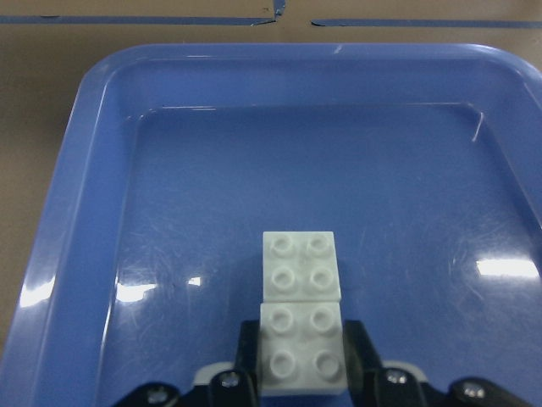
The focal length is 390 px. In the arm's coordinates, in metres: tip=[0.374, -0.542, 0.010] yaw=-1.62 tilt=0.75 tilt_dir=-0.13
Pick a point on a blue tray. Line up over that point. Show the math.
Blue tray: pixel (80, 220)
Where the gripper would land: (302, 346)
Offset right in the image ~ -0.096 m
Offset up in the image ~ 0.047 m
Image right, in the arm's axes = (cos(yaw), sin(yaw)) = (cos(-1.62), sin(-1.62)) = (-0.049, -0.999)
Image up, in the arm's axes = (-sin(yaw), cos(yaw)) = (0.999, -0.049)
Move = offset right * image right + offset up * image up = -0.096 * (-0.049, -0.999) + 0.047 * (0.999, -0.049) = (0.052, 0.094) m
Target = tip + move = (0.374, -0.542) + (0.052, 0.094) = (0.426, -0.448) m
Length of the move = sqrt(0.052**2 + 0.094**2) = 0.107 m
Lined up before the move (within 0.02 m)? 0.107 >= 0.02, so no
